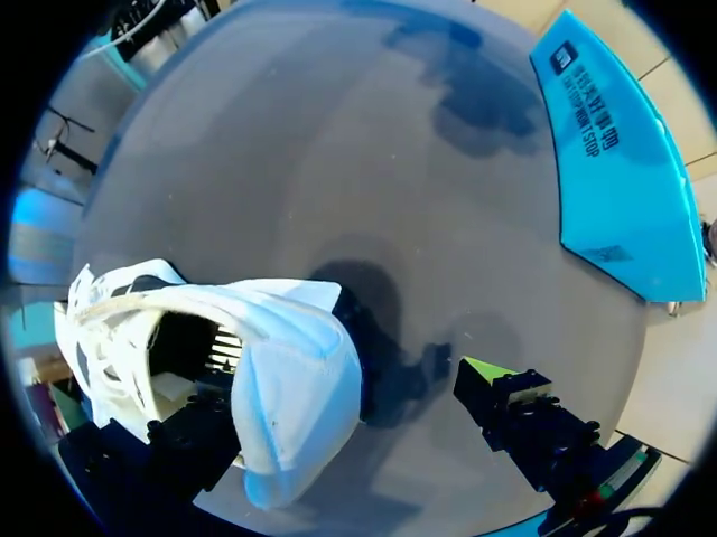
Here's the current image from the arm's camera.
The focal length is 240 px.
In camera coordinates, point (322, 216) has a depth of 6.1 inches.
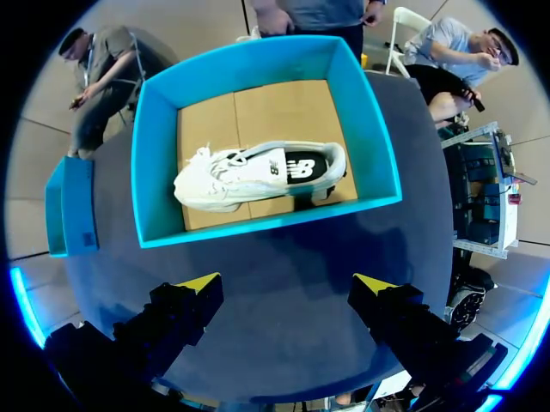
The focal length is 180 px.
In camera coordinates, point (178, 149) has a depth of 12.9 inches.
